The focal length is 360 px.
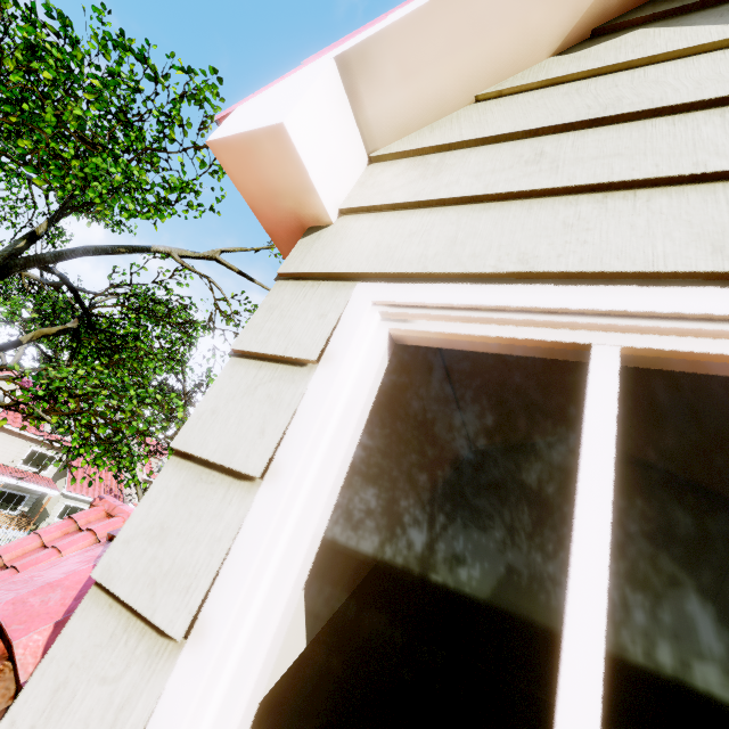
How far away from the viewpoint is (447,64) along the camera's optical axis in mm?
1045

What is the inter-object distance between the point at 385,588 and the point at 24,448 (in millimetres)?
33716

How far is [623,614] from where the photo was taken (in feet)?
15.8

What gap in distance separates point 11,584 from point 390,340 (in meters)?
1.26

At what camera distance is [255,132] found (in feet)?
2.85

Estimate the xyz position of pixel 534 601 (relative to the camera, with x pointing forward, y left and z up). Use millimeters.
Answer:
(5441, -2542, -3545)

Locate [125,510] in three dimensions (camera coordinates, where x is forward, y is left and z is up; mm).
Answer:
(5703, 3734, -2290)

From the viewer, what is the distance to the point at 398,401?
5.16 ft

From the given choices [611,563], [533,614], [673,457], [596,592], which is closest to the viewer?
[596,592]

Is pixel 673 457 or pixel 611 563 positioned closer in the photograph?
pixel 673 457

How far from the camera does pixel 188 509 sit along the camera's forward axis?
672 mm

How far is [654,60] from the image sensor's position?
926 millimetres

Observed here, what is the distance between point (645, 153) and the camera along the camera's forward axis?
0.75m

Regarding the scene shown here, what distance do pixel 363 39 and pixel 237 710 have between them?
4.62 feet

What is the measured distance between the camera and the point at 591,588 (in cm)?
44

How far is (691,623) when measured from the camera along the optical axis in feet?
14.5

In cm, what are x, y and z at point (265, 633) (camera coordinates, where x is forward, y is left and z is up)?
(54, 15, -40)

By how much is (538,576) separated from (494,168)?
6.02 meters

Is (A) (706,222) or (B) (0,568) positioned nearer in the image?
(A) (706,222)

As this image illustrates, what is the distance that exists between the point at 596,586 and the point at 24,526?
36.4m

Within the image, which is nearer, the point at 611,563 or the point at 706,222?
the point at 706,222

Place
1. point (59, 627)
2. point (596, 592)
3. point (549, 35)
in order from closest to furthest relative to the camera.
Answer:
point (596, 592) → point (59, 627) → point (549, 35)

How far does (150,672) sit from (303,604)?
0.64m
